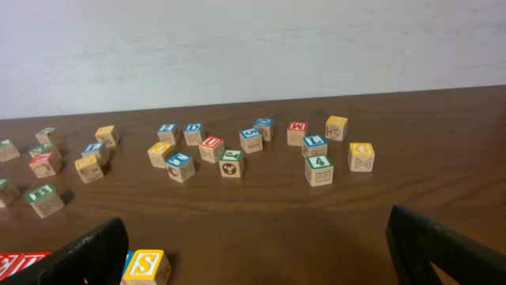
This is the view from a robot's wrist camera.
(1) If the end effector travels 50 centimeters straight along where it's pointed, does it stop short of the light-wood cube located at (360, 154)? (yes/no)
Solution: No.
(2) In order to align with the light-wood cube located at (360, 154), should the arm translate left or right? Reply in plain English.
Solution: Right!
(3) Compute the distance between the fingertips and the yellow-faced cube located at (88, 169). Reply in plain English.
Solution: Estimated at 39.6 centimeters.
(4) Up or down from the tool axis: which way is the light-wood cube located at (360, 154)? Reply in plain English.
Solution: Shift down.
